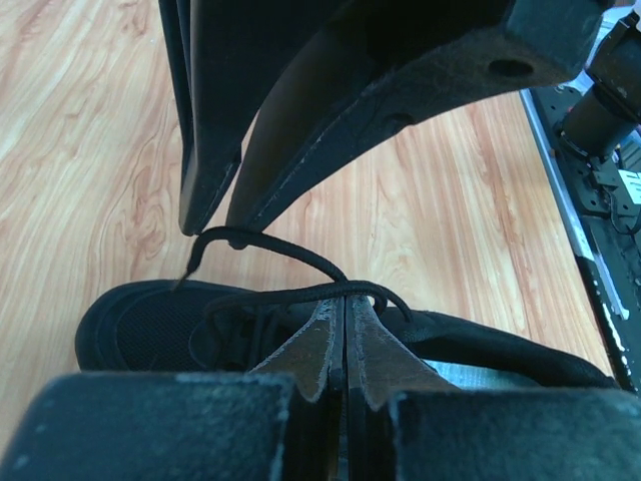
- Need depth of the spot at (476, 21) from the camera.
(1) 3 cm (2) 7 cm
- (2)
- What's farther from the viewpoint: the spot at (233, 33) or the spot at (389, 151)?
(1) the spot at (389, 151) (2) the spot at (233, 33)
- (1)
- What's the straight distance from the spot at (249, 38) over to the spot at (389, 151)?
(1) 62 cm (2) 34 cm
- (2)
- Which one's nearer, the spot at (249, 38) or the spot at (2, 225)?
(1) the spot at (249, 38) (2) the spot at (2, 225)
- (1)
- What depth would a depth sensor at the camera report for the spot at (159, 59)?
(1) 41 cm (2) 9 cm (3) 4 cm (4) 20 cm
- (1)
